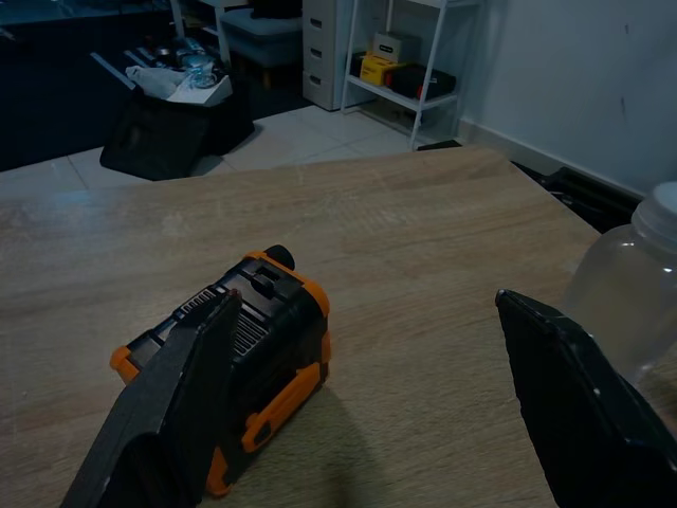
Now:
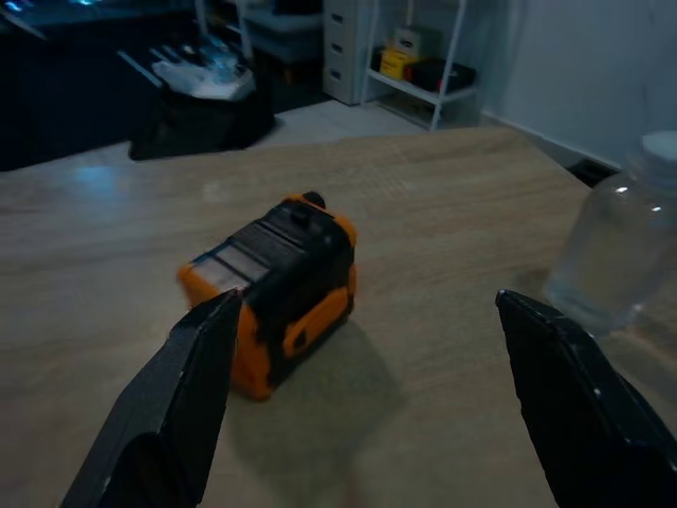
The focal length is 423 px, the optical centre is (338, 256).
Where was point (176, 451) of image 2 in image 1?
on the gripper
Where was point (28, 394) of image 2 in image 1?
out of view
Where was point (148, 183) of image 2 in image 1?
[103, 215]
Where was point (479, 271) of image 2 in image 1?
[467, 319]
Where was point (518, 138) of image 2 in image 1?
[504, 160]
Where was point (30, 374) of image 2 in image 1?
out of view
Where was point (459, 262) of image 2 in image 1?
[446, 309]
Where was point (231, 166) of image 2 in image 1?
[196, 194]
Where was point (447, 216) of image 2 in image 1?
[432, 252]
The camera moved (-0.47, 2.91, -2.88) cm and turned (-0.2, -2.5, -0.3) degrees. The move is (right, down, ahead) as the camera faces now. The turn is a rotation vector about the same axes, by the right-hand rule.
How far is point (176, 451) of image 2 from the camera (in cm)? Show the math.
In image 1: it moves with the camera, so can't triangulate
Depth: about 6.6 cm
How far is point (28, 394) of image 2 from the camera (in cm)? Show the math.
In image 1: out of view, so can't triangulate
Depth: about 20.3 cm
